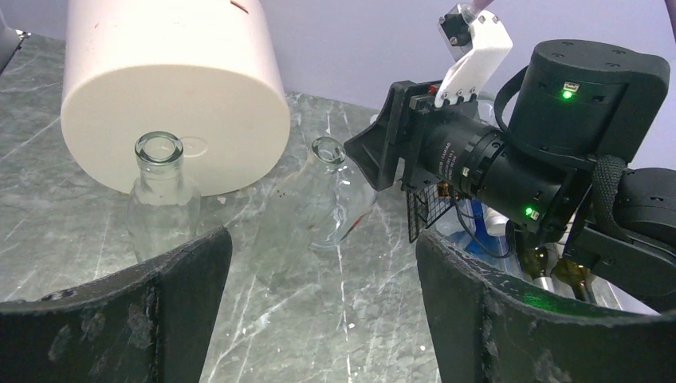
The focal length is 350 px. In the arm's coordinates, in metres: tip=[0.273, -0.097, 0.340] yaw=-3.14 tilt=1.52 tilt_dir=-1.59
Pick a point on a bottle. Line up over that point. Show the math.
Bottle: pixel (163, 203)
Where the gripper would land: (230, 362)
Error right in the image ≈ -0.089 m
Error up in the image ≈ 0.071 m
Image right, in the arm's axes = (cos(yaw), sin(yaw)) = (cos(-3.14), sin(-3.14)) = (-1.000, -0.002)
Image up, in the arm's axes = (-sin(yaw), cos(yaw)) = (0.002, -1.000)
Move = error right × image right + error up × image up = -0.089 × (-1.000, -0.002) + 0.071 × (0.002, -1.000) = (0.089, -0.071) m
New position = tip + move = (0.273, -0.097) + (0.089, -0.071) = (0.362, -0.168) m
Length of the move = √(0.089² + (-0.071)²) = 0.114 m
Lined up already (within 0.02 m)? 0.114 ≥ 0.02, so no
